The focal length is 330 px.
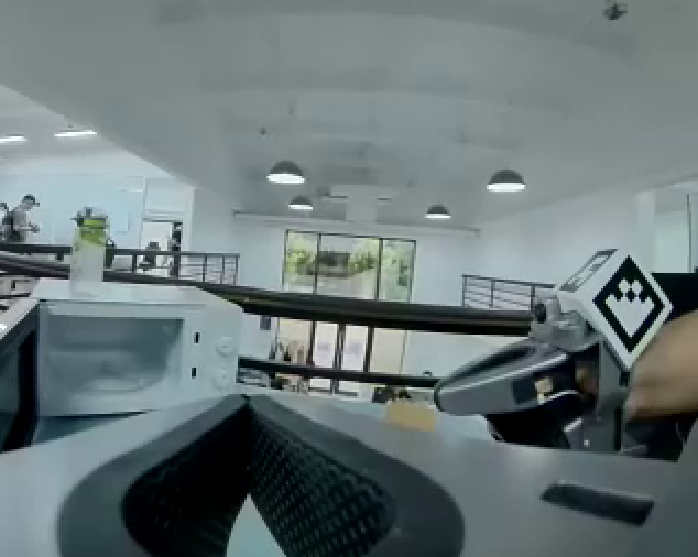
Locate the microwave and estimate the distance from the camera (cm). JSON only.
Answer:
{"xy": [111, 353], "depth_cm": 56.5}

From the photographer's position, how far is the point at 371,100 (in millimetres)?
4335

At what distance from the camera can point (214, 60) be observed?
10.635 ft

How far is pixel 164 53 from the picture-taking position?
2.74m

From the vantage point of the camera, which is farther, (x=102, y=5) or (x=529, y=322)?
(x=102, y=5)

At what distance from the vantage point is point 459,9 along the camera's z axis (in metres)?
2.75

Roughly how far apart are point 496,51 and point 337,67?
1.86m

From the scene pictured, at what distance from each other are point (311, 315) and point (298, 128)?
4794 millimetres

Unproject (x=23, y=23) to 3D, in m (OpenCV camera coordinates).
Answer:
(-1.970, -1.652, 1.056)

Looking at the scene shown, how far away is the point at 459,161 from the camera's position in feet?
19.88

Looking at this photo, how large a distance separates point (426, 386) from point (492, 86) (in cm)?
437.4

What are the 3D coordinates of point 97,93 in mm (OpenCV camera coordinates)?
(-2103, -1623, 2048)

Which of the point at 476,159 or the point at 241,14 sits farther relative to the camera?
the point at 476,159

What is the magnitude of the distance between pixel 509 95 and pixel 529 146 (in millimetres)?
1595

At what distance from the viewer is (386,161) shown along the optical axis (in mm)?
6188

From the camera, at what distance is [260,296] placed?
3.239 ft

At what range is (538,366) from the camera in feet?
0.82

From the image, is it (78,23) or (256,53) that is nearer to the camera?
(78,23)
